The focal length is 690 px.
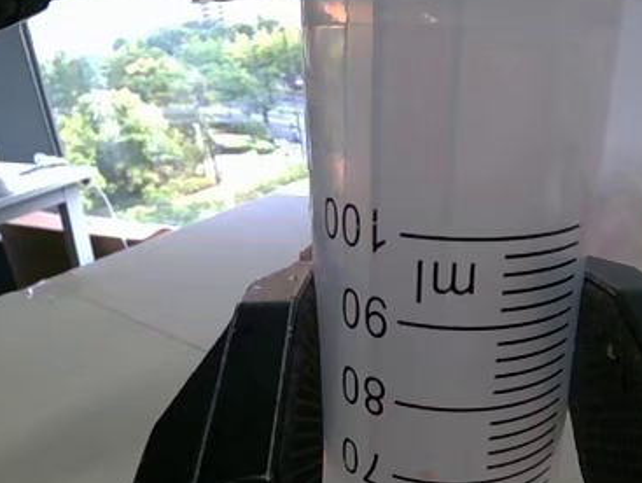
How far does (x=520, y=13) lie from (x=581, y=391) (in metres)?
0.046

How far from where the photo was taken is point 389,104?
0.069 metres

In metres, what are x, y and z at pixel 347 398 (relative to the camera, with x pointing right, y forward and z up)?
(0.003, 0.082, -0.019)

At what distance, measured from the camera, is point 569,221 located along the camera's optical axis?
0.074m

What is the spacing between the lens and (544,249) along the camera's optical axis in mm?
73

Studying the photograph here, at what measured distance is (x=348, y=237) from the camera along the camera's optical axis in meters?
0.076

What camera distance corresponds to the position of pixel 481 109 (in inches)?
2.66

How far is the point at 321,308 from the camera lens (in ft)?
0.273

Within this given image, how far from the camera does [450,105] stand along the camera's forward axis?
0.222ft

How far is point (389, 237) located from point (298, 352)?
0.016 meters

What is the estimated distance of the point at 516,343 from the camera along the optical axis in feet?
0.245

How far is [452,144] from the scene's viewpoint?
6.8cm

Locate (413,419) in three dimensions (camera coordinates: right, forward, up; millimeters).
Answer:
(10, 78, -20)

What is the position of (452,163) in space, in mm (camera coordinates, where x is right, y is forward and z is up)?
(13, 69, 8)

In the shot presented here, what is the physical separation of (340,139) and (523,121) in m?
0.019

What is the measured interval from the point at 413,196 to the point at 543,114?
0.60 inches

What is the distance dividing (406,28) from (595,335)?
4.1cm

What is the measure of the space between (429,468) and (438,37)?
1.86 inches
